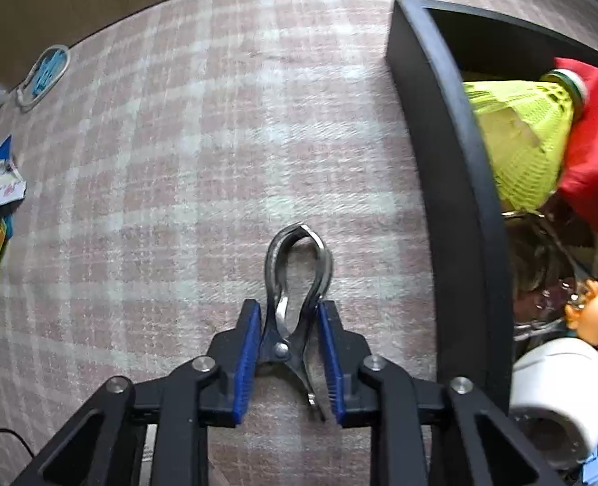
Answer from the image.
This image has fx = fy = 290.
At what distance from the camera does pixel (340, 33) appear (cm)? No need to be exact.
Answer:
Around 15 cm.
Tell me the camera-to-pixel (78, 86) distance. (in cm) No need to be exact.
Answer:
I'd say 16 cm.
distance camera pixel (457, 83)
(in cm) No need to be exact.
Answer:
Pixel (457, 83) sits about 9 cm away.
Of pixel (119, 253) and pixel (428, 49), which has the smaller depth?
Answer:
Pixel (428, 49) is the nearer one.
